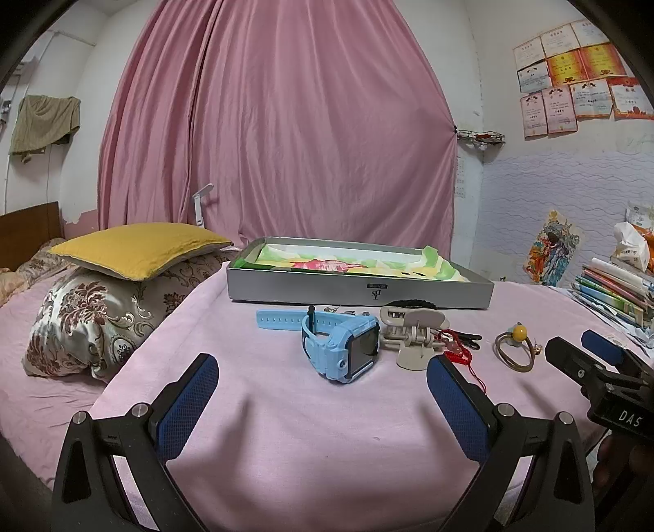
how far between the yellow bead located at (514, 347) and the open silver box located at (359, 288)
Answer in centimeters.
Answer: 19.1 cm
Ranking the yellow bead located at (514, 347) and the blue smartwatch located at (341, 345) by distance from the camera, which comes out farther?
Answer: The yellow bead
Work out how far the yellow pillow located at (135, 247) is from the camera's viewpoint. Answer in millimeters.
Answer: 462 mm
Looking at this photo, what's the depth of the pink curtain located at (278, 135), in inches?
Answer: 48.5 in
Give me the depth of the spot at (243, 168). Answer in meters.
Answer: 1.285 m
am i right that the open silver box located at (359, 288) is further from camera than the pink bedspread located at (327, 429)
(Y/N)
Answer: Y
